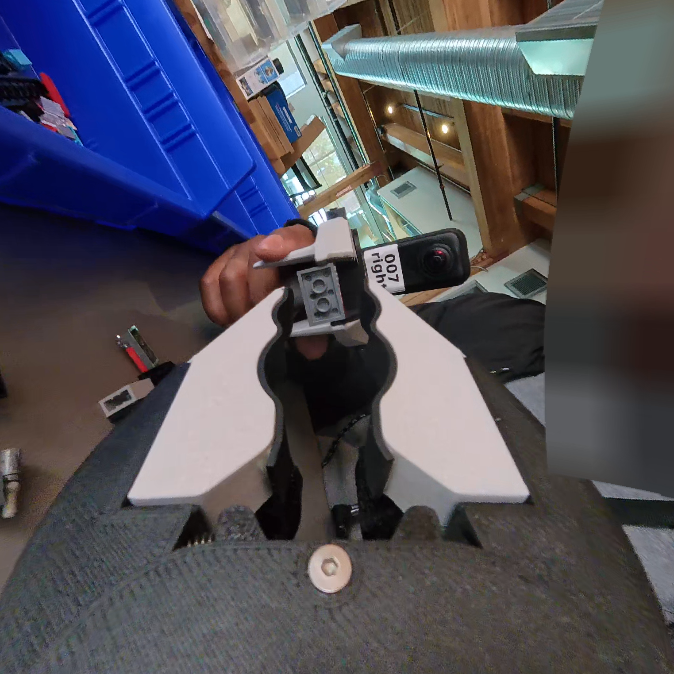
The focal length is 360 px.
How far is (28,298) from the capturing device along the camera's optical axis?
148mm

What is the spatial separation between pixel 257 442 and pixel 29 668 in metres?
0.04

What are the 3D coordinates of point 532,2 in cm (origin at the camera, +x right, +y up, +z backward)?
(165.7, 284.1, -299.5)

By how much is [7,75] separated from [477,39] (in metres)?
3.22

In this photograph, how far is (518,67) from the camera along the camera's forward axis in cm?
220.6

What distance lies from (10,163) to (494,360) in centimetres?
37.9

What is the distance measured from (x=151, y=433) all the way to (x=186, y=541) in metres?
0.03

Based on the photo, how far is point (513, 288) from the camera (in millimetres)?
4180

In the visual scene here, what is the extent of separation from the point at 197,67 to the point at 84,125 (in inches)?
3.43

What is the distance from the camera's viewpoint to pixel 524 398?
329mm

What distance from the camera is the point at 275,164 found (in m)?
1.50

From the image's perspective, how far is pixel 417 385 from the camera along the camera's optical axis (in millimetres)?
87

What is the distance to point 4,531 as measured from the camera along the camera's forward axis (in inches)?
4.00

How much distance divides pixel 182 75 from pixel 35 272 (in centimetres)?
17.4

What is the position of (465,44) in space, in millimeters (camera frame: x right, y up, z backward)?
(941, 2144, -2581)

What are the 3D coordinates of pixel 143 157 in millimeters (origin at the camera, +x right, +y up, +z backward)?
(-135, 124, -241)

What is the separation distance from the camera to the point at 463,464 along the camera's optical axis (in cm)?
7.0

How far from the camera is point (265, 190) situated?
0.45 meters
